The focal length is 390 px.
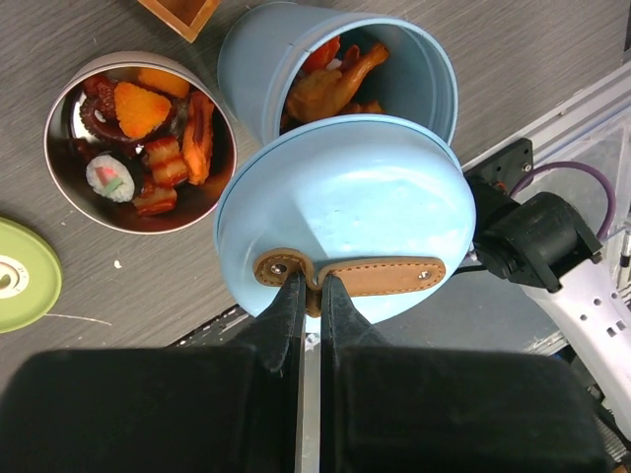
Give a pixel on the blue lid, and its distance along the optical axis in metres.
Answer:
(345, 227), 0.136 metres

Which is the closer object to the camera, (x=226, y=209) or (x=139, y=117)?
(x=226, y=209)

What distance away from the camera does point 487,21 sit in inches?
14.14

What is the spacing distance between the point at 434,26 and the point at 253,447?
1.266ft

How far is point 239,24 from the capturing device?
0.275 m

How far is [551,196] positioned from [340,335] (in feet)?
1.152

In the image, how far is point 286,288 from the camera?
126mm

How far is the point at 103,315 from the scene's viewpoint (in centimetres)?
37.3

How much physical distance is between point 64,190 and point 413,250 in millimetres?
218

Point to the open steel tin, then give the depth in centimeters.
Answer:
(58, 147), 24.1 centimeters

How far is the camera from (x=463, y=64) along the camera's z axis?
374 millimetres

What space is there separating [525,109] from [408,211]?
0.386 metres

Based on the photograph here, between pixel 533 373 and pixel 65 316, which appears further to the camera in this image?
pixel 65 316

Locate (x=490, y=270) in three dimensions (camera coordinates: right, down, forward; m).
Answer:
(0.176, 0.033, 0.388)

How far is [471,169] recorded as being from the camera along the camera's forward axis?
0.447 m

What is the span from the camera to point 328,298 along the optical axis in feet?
0.377

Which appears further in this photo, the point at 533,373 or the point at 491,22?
the point at 491,22

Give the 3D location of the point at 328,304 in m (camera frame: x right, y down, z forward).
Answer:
(0.004, 0.019, 0.110)

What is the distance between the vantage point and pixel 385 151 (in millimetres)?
125
